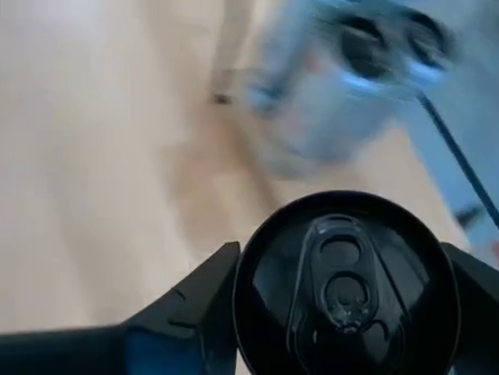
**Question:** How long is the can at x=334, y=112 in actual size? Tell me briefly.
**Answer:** Somewhere around 136 millimetres.

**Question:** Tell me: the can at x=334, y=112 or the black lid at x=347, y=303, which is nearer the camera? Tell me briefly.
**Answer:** The black lid, I think.

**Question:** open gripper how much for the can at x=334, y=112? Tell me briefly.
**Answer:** 92 millimetres or so.

